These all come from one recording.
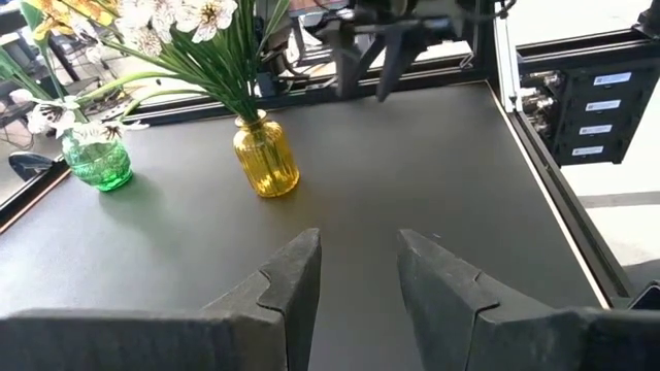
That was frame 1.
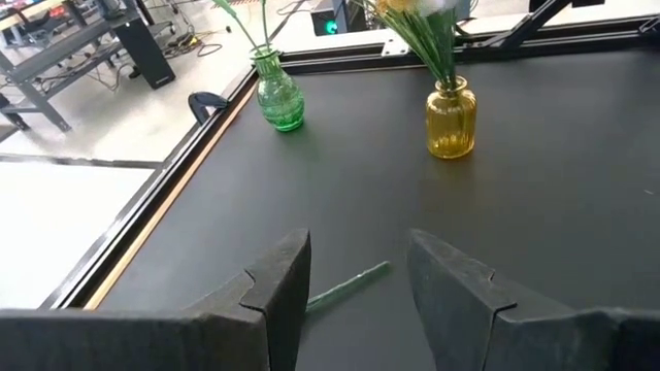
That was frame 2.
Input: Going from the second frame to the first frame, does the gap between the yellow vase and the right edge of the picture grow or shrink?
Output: Grow
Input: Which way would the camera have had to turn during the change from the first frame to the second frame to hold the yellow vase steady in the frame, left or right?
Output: Right
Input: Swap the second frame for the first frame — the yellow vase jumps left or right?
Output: Left
